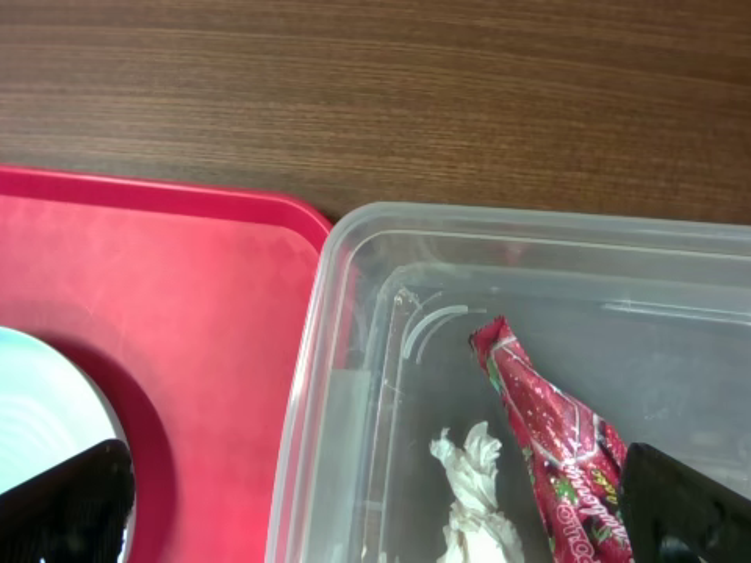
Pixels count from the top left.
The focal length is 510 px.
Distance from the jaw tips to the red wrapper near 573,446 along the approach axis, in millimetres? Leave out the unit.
93

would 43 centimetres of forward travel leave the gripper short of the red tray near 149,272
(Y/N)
N

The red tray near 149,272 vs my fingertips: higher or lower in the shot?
higher

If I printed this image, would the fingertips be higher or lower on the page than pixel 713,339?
lower

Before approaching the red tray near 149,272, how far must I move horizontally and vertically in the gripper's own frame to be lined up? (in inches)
left 4.8 and down 1.5

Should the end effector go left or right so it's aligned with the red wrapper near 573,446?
right

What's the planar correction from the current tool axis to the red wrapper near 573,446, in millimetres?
right 83 and down 81

